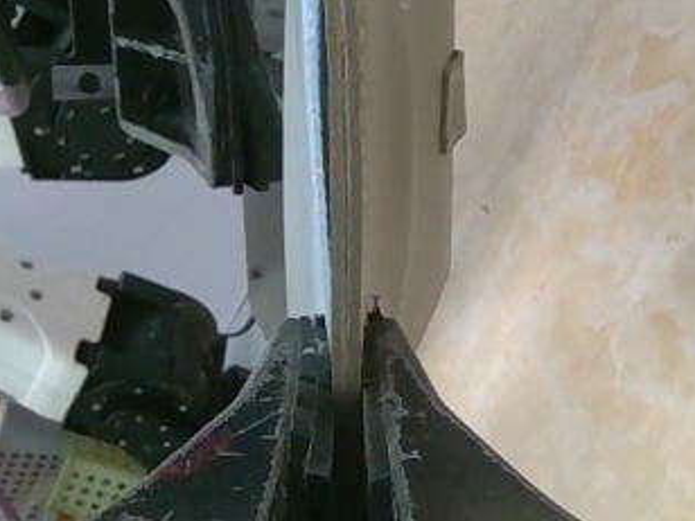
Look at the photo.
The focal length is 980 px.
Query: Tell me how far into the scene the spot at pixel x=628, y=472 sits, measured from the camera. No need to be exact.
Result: approx. 32 cm
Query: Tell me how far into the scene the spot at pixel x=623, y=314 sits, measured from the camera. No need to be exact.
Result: approx. 36 cm
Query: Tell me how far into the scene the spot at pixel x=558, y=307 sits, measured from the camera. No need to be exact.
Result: approx. 40 cm
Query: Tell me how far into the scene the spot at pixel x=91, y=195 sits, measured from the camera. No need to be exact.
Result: approx. 82 cm
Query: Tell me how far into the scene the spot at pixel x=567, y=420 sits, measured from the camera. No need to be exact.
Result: approx. 37 cm
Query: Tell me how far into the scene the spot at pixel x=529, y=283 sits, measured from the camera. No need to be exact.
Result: approx. 43 cm
